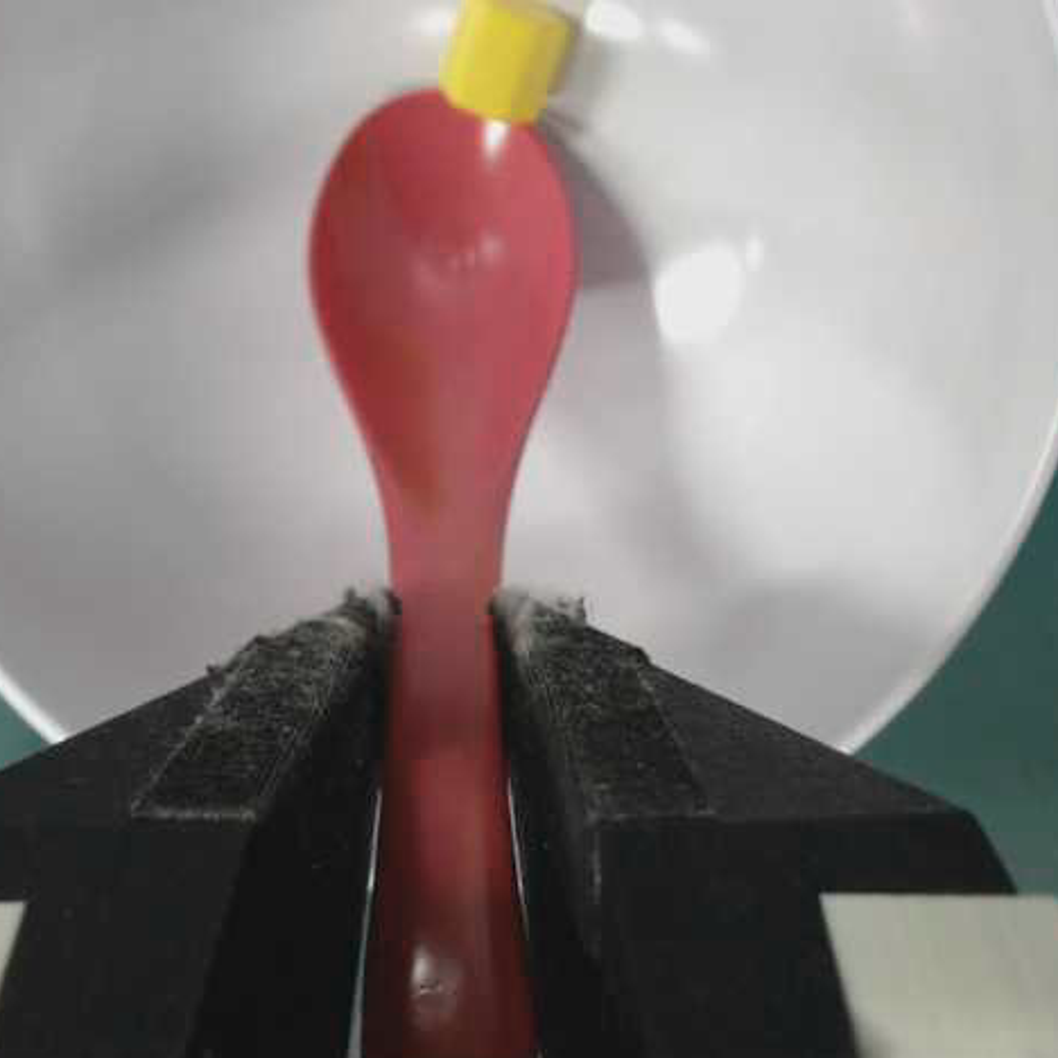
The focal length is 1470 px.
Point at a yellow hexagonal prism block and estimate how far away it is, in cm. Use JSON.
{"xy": [509, 55], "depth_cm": 20.2}
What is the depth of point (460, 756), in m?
0.154
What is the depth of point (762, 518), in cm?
21.0
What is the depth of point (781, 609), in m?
0.198
